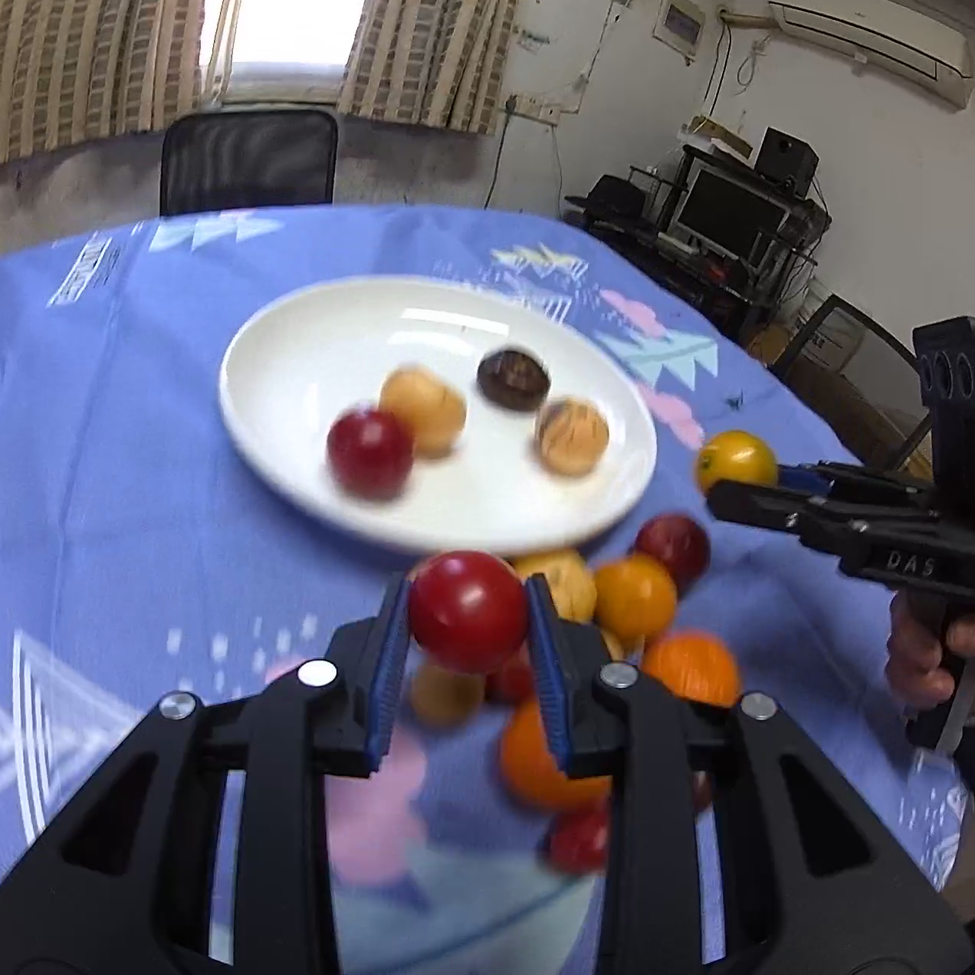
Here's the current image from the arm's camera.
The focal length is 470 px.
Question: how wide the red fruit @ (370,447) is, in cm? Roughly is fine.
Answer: 4 cm

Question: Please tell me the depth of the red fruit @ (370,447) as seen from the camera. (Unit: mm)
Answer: 198 mm

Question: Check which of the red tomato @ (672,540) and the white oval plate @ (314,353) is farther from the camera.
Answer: The white oval plate

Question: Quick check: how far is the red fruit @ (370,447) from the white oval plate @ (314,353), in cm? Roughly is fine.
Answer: 13 cm

